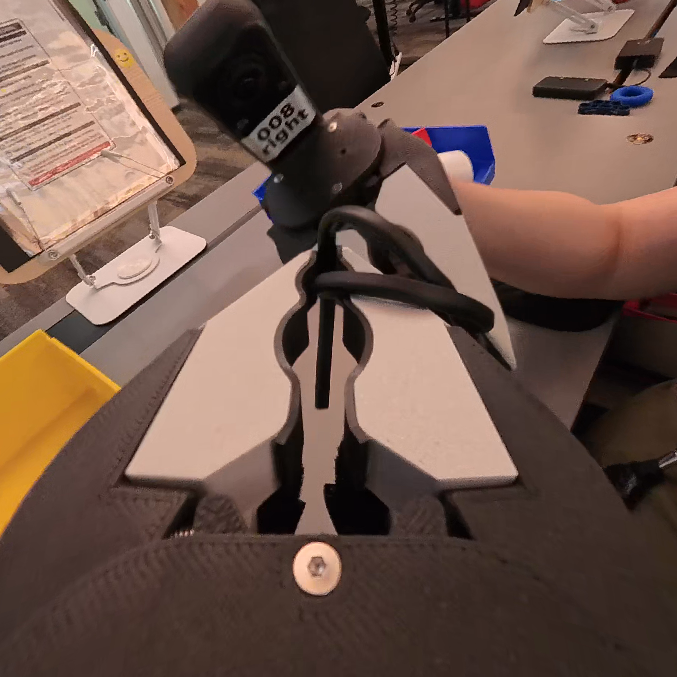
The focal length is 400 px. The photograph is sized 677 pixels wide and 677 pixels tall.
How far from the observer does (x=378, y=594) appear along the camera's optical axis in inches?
2.07

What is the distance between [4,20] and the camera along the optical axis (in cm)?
44.1

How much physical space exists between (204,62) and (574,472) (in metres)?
0.172

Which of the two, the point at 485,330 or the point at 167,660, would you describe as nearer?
the point at 167,660

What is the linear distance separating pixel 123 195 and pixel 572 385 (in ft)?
1.986

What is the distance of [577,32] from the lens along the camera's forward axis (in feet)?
3.294

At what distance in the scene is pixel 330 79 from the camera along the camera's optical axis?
1120 mm

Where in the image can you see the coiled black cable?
[401, 291]

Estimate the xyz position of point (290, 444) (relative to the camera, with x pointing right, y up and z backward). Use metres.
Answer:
(-0.009, -0.018, -0.074)

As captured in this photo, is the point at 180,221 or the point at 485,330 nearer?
the point at 485,330

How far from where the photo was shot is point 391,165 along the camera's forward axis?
18.6cm

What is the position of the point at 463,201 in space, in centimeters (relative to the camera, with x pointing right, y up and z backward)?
(9.9, 11.2, -31.2)

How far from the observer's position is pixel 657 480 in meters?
0.317

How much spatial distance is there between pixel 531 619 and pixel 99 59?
28.26 inches

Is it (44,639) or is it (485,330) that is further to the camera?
(485,330)

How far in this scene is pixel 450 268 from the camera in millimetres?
160

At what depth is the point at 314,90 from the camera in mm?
1083
